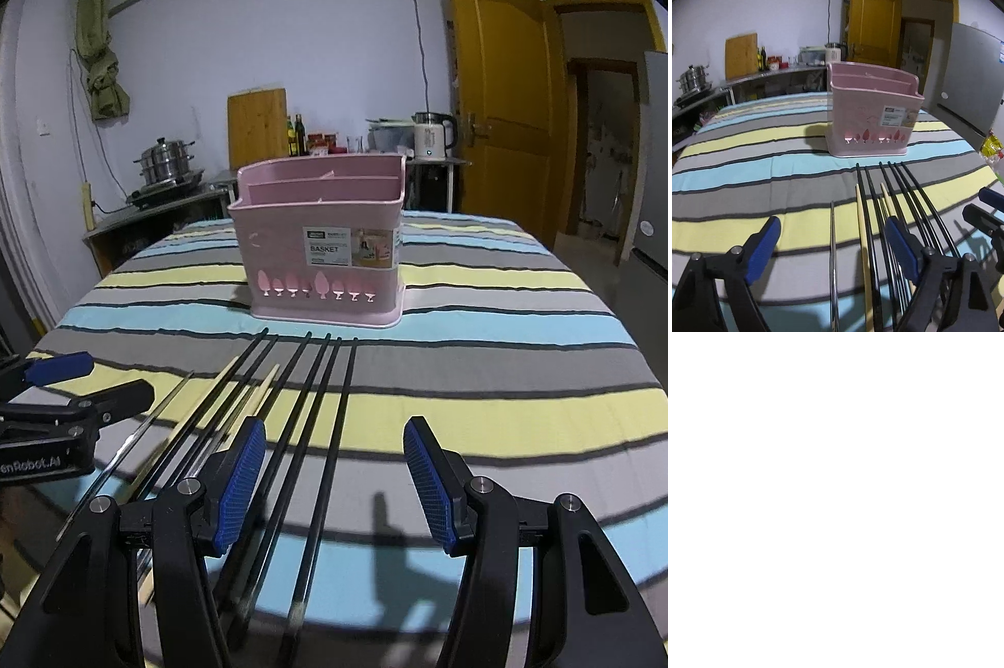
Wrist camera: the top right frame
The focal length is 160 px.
### Do you think the spot at [737, 244] or the spot at [801, 164] is closer to the camera?
spot at [737, 244]

### Farther one, the spot at [825, 105] or the pale stick @ [863, 243]?
spot at [825, 105]

### The spot at [758, 77] or the spot at [819, 192]: which one is farther away from the camera?
spot at [758, 77]

### Can you tell how far the spot at [922, 266] is from the camera in centimetres? Just the number.
5.9

### Camera distance of the spot at [796, 294] in centimetres? Just the number.
10.5

